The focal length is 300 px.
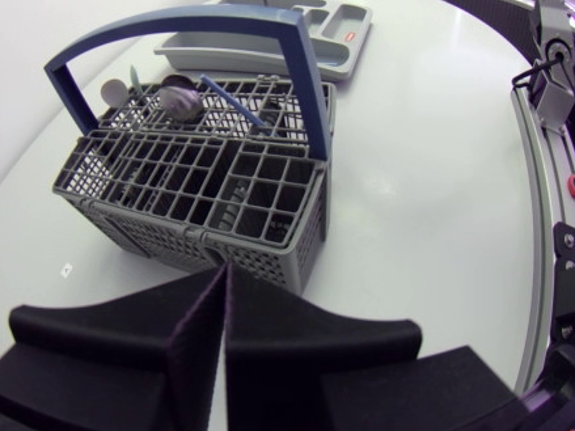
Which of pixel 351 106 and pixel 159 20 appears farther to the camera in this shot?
pixel 351 106

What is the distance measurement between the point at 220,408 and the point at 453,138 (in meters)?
0.393

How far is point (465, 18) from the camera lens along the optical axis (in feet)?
1.731

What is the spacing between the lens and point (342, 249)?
278mm

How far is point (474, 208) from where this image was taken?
281 mm

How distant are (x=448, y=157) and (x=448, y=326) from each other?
196mm

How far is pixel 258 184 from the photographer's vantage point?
0.180 meters

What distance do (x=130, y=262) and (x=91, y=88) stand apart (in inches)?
19.78

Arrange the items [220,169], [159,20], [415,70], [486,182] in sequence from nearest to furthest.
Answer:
[159,20]
[220,169]
[486,182]
[415,70]

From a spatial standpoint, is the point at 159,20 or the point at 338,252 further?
the point at 338,252

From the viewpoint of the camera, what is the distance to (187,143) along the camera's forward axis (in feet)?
0.651

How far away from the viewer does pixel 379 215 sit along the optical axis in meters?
0.292

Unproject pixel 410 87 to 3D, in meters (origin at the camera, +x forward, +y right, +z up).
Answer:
(0.391, 0.192, 0.186)

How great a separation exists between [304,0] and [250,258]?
0.596m

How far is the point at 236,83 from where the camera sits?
237 mm

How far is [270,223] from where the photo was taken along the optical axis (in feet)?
0.535

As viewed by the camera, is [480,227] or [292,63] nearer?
[292,63]

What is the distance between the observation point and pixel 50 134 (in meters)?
0.458

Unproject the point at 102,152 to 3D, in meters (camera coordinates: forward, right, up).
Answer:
(0.221, -0.162, 0.054)

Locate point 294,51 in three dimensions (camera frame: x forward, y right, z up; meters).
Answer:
(0.122, 0.005, 0.075)

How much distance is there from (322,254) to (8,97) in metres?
0.675

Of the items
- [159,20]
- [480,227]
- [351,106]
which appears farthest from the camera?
[351,106]

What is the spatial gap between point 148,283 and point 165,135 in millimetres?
159
